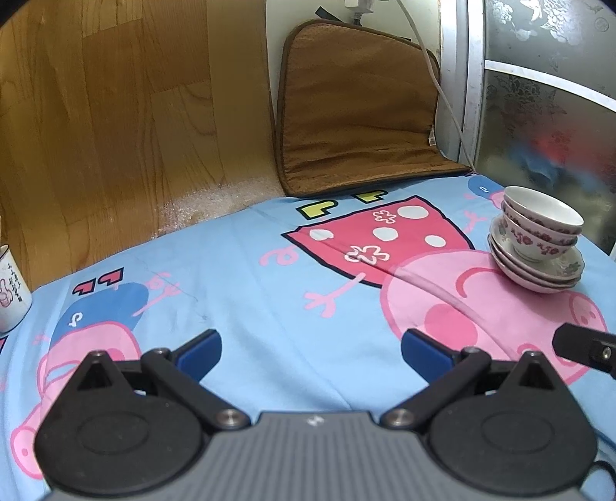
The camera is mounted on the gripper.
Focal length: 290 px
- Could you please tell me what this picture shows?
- It shows a robot gripper in front of a surface covered with a blue cartoon-print cloth, with stacked bowls and saucers on the right and part of a white mug on the left.
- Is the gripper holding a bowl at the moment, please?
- No, it isn't holding a bowl.
- Compute the depth of point (230,162) in camera coordinates. (in inches)
- Approximately 15.9 inches.
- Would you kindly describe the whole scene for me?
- A light blue cloth printed with large pink cartoon pig characters covers the surface, and a dark gripper with blue pads reaches in from the bottom. A stack of patterned bowls and saucers sits on the right, and part of a white mug is visible at the left edge. Behind the cloth are a wooden panel, a brown padded-looking item with dark edging, and a frosted, patterned panel in a metallic frame.
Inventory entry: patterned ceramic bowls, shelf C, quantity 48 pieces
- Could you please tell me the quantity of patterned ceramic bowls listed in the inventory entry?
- 48 pieces
